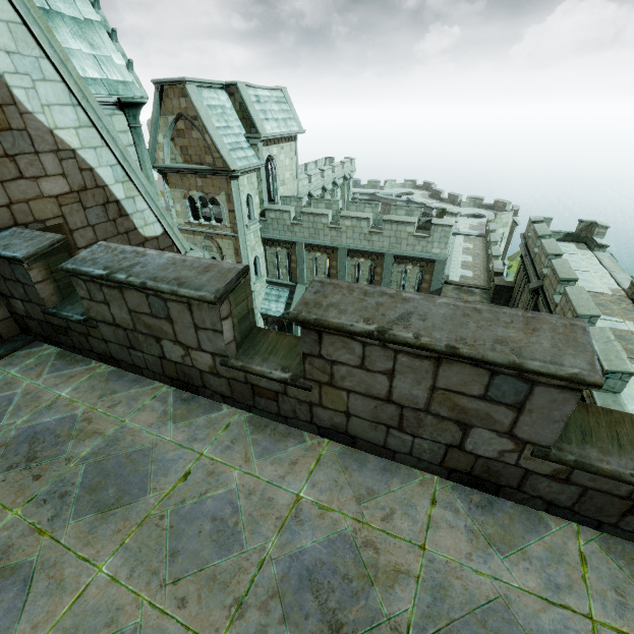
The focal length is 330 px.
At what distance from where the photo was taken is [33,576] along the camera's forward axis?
2.67 m

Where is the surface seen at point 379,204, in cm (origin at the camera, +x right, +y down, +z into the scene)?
(441, -804, 2321)

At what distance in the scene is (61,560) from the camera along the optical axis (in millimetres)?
2764

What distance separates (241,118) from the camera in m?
21.1

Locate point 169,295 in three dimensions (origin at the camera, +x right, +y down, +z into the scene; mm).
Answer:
(-1625, -236, 3579)

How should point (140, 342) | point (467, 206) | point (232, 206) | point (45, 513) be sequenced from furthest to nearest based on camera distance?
1. point (467, 206)
2. point (232, 206)
3. point (140, 342)
4. point (45, 513)

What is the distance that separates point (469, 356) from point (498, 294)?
2375cm

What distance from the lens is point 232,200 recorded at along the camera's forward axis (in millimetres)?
21008

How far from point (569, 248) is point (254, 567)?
24.0 meters

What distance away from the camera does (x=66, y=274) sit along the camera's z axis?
16.2 feet

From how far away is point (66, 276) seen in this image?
494 centimetres

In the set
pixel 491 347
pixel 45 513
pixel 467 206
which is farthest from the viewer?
pixel 467 206

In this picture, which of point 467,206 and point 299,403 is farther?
point 467,206

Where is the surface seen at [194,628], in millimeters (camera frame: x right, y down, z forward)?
(-900, 2295, 2386)

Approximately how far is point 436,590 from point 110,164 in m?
8.23

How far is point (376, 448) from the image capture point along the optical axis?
352 centimetres

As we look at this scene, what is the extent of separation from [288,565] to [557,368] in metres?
2.62

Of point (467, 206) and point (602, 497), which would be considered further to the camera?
point (467, 206)

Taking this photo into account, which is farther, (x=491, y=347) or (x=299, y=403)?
(x=299, y=403)

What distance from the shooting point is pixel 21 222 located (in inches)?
209

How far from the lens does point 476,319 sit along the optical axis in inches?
109

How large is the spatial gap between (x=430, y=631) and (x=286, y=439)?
204 centimetres

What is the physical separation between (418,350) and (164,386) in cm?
357
